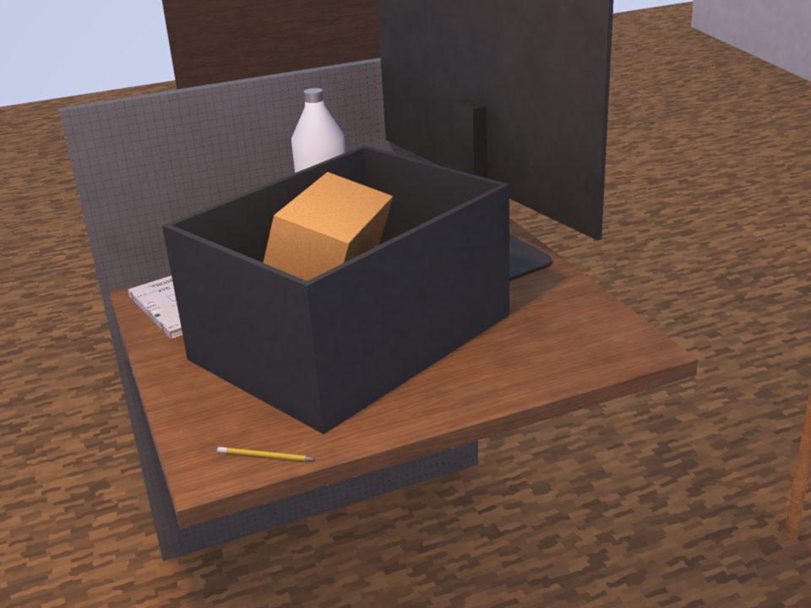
[request] What's the spatial distance between the monitor at pixel x=505, y=100 and the box at pixel x=326, y=226, in m?
[reply] approximately 0.40 m
[request] Tell me whether the box at pixel x=326, y=226 is closer to the camera than the spot at x=596, y=540. Return a boolean.
[reply] true
[request] Report the depth value at the pen at pixel x=263, y=454. (Unit: m)
[reply] approximately 1.22 m
[request] does the camera sit more than 0.91 m from the spot at x=144, y=277
Return a boolean.
[reply] true
[request] how far away is the spot at x=152, y=485 from the camera in this shot
(Unit: m)
[reply] approximately 2.02 m
[request] In terms of distance to the camera, which is greater: the spot at x=691, y=273 or the spot at x=317, y=147?
[reply] the spot at x=691, y=273
[request] Depth check: which is nearer the camera, the monitor at pixel x=505, y=100 or the spot at x=524, y=219?
[reply] the monitor at pixel x=505, y=100
